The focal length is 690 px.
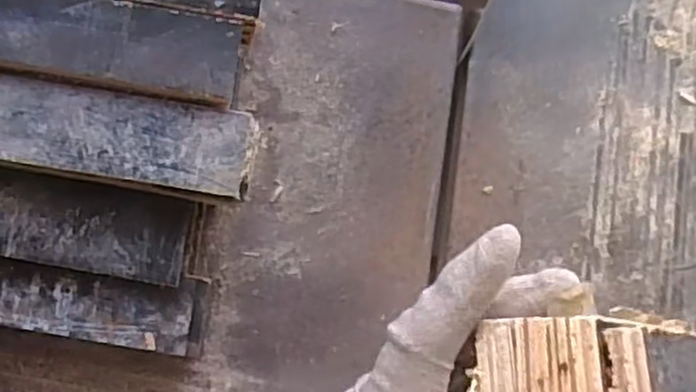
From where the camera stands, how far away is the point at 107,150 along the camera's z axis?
19.23 inches

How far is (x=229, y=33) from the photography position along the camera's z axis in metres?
0.51

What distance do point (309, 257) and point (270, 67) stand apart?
0.17m

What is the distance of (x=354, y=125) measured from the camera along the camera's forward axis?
632mm

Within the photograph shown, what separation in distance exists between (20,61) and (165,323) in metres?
0.23

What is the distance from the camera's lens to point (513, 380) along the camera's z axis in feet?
0.84

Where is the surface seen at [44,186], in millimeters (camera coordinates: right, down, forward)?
(-233, -7, 499)

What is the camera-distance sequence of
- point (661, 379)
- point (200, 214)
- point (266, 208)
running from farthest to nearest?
point (266, 208), point (200, 214), point (661, 379)

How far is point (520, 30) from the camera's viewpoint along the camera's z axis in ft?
2.26

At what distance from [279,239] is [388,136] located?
0.13 m

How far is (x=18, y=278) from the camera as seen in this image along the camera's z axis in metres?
0.50

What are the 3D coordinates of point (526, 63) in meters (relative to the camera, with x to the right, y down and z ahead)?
(0.158, -0.123, 0.688)

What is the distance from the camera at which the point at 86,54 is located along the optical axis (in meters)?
0.48

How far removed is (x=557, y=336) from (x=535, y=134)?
18.03 inches

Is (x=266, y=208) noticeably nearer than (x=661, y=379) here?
No

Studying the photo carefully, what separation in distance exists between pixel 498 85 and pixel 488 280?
0.44 metres

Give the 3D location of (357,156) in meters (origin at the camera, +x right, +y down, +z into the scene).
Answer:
(0.004, -0.036, 0.631)

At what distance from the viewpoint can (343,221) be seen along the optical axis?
0.63 m

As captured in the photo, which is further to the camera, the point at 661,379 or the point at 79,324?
the point at 79,324

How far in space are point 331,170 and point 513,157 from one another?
0.550 ft

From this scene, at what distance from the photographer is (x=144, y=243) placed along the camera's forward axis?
51.7 cm

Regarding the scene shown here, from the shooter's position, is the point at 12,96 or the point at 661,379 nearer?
the point at 661,379

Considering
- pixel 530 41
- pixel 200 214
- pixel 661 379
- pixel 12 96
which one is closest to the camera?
pixel 661 379
